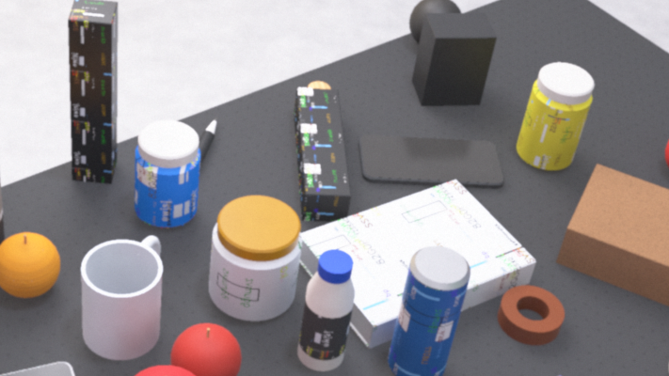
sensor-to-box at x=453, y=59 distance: 4.6 ft
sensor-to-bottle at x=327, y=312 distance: 3.5 ft
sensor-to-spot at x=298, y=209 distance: 4.2 ft
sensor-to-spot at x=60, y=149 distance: 7.6 ft
